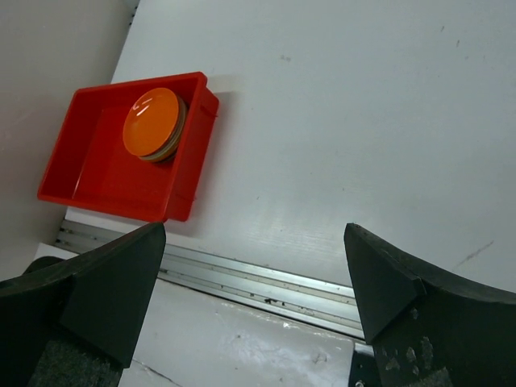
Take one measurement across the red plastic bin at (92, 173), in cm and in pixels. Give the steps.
Actual span ≈ 28.9 cm
Edge pixels: (113, 214), (144, 79)
Span in pixels = √((144 − 113)² + (214 − 79)²) = 139 px
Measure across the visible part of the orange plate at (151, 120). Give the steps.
Actual span ≈ 14.8 cm
Edge pixels: (136, 155), (165, 88)
Span in pixels = √((165 − 136)² + (155 − 88)²) = 73 px
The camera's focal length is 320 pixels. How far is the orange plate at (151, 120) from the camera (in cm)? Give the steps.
Distance from the camera = focal length × actual span / span in pixels = 320 × 14.8 / 73 = 64.9 cm
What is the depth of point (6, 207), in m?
0.741
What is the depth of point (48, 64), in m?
0.794
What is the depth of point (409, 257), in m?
0.102
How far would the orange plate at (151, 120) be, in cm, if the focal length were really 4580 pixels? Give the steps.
Distance from the camera = focal length × actual span / span in pixels = 4580 × 14.8 / 73 = 928.5 cm
